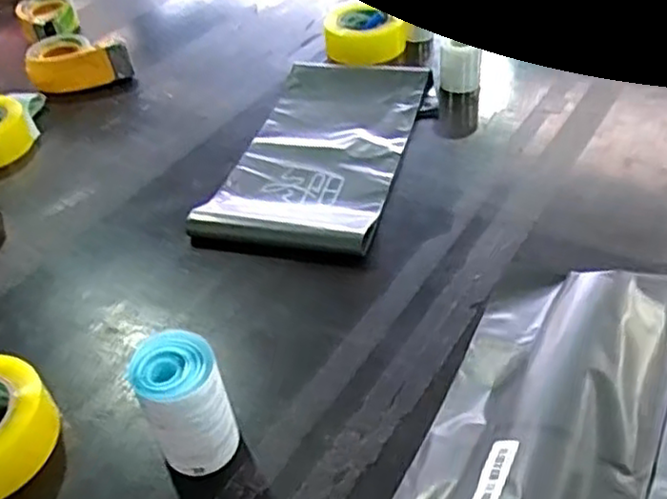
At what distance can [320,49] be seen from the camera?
1.165 metres

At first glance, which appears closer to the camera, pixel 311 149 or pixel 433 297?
pixel 433 297

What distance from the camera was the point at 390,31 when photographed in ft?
3.625

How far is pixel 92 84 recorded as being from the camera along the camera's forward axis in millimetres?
1078

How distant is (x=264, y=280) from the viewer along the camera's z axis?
29.41 inches

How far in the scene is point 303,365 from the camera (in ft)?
2.117

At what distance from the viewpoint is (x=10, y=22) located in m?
1.352

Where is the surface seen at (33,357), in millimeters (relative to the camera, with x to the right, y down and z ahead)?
(-283, 102, 664)

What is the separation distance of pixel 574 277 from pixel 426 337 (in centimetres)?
14.3

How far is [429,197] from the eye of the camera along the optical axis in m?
0.813

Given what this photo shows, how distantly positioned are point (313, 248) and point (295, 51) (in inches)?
20.15

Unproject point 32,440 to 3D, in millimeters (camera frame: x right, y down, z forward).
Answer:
(-248, 158, 580)

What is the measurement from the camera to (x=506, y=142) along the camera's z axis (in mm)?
892

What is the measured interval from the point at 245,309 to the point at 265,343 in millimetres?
53

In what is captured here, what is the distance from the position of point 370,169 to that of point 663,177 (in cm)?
33.9

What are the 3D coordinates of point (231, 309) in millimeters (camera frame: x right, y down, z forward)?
(-104, 61, 715)

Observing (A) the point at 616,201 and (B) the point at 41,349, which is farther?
(A) the point at 616,201

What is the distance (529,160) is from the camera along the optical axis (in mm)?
853

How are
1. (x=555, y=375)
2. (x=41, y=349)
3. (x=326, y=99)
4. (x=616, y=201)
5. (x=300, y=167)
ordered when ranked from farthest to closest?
(x=326, y=99), (x=300, y=167), (x=616, y=201), (x=41, y=349), (x=555, y=375)

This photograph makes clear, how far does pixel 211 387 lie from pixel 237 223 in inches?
12.13

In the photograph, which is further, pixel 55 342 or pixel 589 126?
pixel 589 126

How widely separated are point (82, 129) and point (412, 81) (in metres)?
0.468

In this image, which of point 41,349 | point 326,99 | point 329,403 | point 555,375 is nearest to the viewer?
point 555,375
